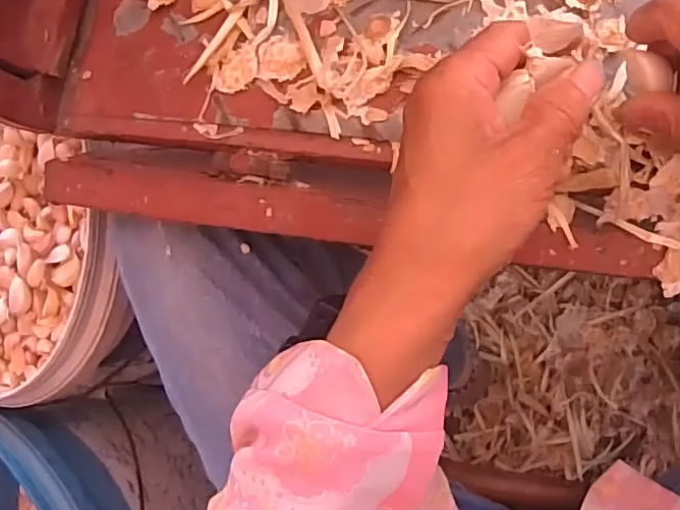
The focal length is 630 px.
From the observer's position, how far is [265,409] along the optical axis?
0.789ft

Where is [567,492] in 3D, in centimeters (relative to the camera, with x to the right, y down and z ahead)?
(17.4, 19.3, 45.0)

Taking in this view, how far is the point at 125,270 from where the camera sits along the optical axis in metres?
0.380

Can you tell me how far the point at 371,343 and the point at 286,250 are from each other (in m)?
0.196

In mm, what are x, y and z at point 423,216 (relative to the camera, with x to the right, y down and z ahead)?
(28, -13, 209)

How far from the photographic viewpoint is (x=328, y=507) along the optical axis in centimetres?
23.0

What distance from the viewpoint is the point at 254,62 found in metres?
0.322

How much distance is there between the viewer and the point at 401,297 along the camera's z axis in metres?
0.212

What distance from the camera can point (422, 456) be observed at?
0.797 ft

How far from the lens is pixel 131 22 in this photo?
34.5cm

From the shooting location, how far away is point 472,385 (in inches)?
25.52

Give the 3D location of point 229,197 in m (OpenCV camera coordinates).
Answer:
(-0.059, -0.029, 0.327)

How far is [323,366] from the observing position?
0.724 ft
